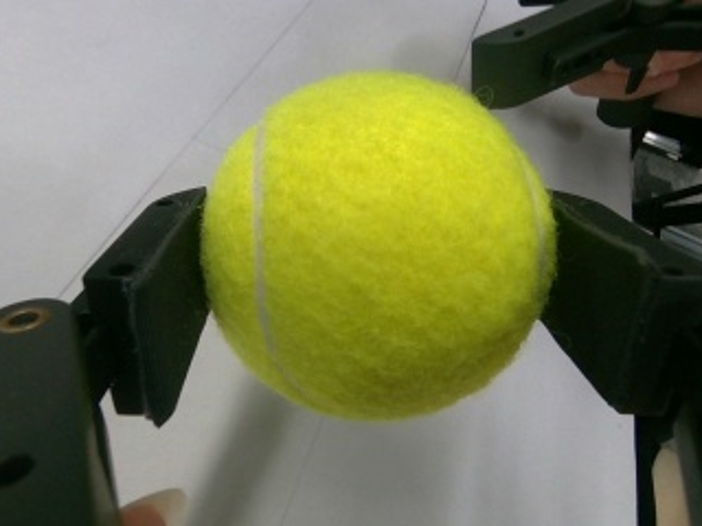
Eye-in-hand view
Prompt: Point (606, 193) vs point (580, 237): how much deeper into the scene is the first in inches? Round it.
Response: 7

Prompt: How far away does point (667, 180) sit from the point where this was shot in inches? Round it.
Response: 70

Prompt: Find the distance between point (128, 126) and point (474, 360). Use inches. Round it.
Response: 7

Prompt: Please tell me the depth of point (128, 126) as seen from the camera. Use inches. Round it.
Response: 8

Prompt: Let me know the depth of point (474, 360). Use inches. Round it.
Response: 3

